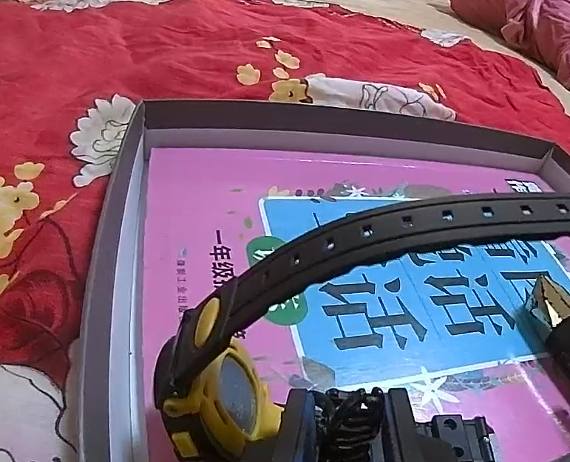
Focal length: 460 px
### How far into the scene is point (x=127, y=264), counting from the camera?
17.4 centimetres

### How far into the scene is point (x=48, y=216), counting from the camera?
19.0 centimetres

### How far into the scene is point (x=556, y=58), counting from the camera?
75.3 centimetres

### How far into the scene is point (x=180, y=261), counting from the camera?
18.7 centimetres

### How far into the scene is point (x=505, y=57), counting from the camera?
60.0 centimetres

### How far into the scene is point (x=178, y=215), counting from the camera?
21.0 centimetres

